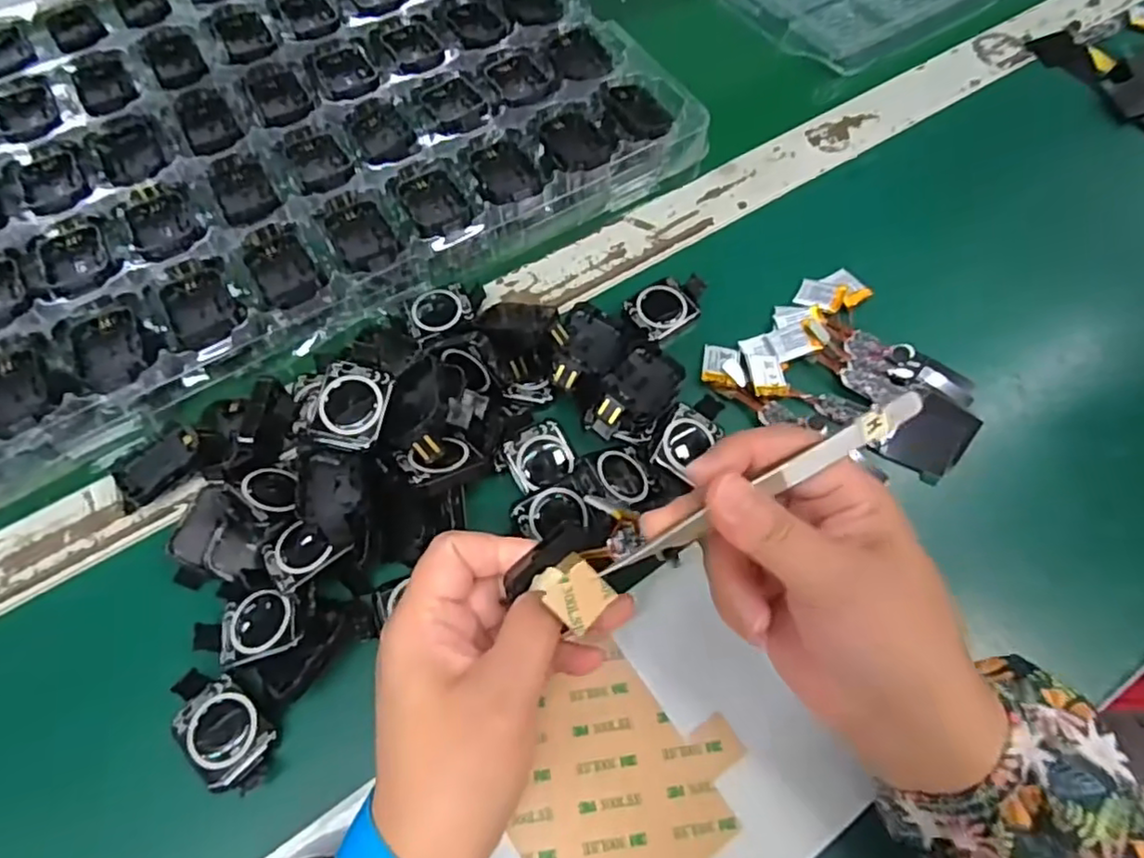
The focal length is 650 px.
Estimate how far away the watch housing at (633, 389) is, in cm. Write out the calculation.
Edges: (667, 354), (601, 438)
Real size across the view: about 5.4 cm
Apparent size = sqrt((667 - 601)^2 + (438 - 354)^2) = 107 px
Distance from the camera = focal length * real size / apparent size = 650 * 5.4 / 107 = 32.8 cm
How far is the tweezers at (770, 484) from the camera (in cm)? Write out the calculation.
Edges: (607, 577), (921, 396)
Real size across the view: about 13.1 cm
Apparent size = sqrt((921 - 607)^2 + (577 - 396)^2) = 362 px
Distance from the camera = focal length * real size / apparent size = 650 * 13.1 / 362 = 23.5 cm
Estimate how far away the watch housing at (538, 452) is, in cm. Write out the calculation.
Edges: (508, 473), (568, 442)
Real size across the view: about 3.3 cm
Apparent size = sqrt((568 - 508)^2 + (473 - 442)^2) = 68 px
Distance from the camera = focal length * real size / apparent size = 650 * 3.3 / 68 = 31.5 cm
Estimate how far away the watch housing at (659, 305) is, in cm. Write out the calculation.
Edges: (635, 327), (703, 282)
Real size across the view: about 4.7 cm
Apparent size = sqrt((703 - 635)^2 + (327 - 282)^2) = 82 px
Distance from the camera = focal length * real size / apparent size = 650 * 4.7 / 82 = 37.3 cm
